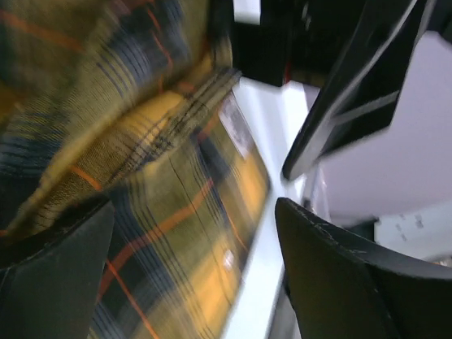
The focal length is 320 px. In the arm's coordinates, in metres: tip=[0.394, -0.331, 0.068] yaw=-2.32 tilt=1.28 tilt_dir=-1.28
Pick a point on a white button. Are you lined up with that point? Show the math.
White button: pixel (228, 256)
Where the gripper would land, going straight down: (145, 201)
Offset right in the picture ≈ 0.092 m
Offset up in the picture ≈ -0.043 m
Picture right, in the arm's axes = (cos(yaw), sin(yaw)) = (cos(-2.32), sin(-2.32)) = (-0.681, -0.732)
Picture up, in the arm's axes = (-sin(yaw), cos(yaw)) = (0.732, -0.681)
Move = offset right × picture right + offset up × picture up = 0.092 × (-0.681, -0.732) + (-0.043) × (0.732, -0.681) = (-0.094, -0.038) m
New position = tip + move = (0.394, -0.331) + (-0.094, -0.038) = (0.300, -0.369) m
Length of the move = √((-0.094)² + (-0.038)²) = 0.101 m
Lined up (within 0.02 m)? 0.101 ≥ 0.02, so no
